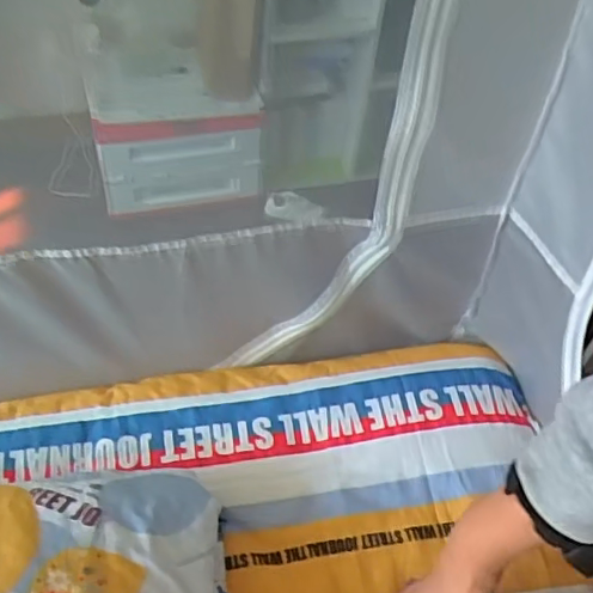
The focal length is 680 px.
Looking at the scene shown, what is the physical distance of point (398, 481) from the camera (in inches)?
27.33

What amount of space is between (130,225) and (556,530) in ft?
4.473

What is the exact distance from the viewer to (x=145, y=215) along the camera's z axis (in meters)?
1.597

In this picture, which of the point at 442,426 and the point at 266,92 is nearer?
the point at 442,426

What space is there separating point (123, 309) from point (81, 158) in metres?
1.050

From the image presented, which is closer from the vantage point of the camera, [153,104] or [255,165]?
[153,104]

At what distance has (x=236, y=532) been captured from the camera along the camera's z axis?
2.139 feet

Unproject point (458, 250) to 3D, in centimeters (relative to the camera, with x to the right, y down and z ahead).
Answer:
(17.4, -4.9, 74.2)

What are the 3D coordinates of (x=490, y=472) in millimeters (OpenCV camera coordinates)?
(196, 178, 693)

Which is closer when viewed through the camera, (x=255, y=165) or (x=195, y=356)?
(x=195, y=356)

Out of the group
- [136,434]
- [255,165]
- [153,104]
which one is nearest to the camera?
[136,434]

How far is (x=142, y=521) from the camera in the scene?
1.784 feet

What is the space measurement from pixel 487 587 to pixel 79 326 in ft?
1.448

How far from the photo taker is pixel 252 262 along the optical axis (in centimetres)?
67.5

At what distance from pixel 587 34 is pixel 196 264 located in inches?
15.14

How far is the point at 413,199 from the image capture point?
66.5cm

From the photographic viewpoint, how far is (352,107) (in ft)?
5.469

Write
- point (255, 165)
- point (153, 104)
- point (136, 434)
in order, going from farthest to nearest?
point (255, 165) > point (153, 104) > point (136, 434)

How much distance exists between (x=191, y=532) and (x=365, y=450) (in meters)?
0.216

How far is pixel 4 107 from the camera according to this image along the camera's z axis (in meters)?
1.774

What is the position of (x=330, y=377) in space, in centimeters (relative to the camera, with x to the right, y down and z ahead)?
(3.8, 9.0, 75.7)

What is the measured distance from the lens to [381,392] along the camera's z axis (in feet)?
2.444

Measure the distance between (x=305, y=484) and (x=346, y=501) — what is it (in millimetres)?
44
